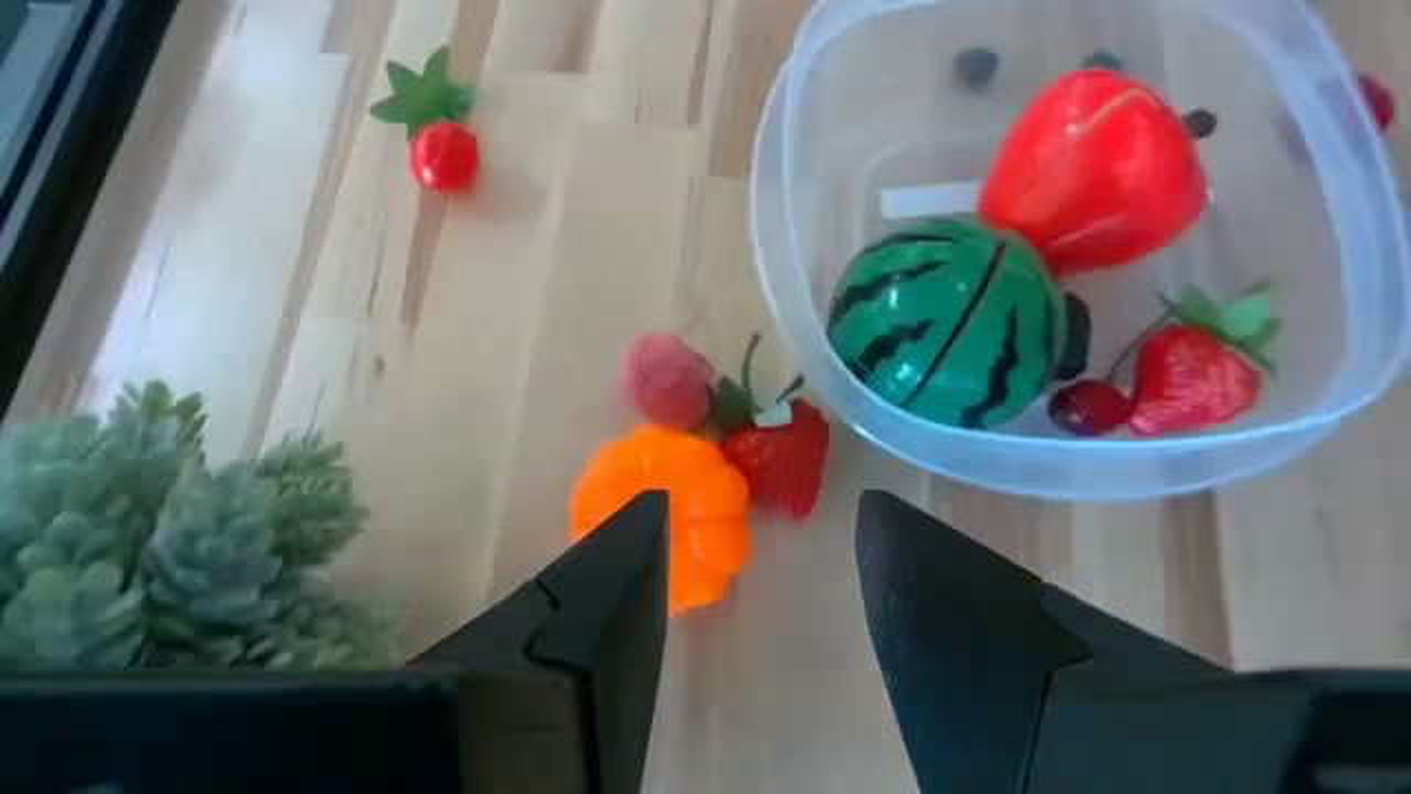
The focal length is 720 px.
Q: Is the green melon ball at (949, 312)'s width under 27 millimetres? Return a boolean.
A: False
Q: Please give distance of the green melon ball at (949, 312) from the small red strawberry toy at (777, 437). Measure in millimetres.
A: 59 millimetres.
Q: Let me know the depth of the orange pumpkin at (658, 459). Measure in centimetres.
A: 20 centimetres.
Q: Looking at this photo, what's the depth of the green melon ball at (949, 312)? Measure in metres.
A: 0.17 metres.
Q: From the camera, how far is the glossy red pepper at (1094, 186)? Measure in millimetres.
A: 198 millimetres.
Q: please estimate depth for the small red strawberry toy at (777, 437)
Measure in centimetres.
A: 20 centimetres.
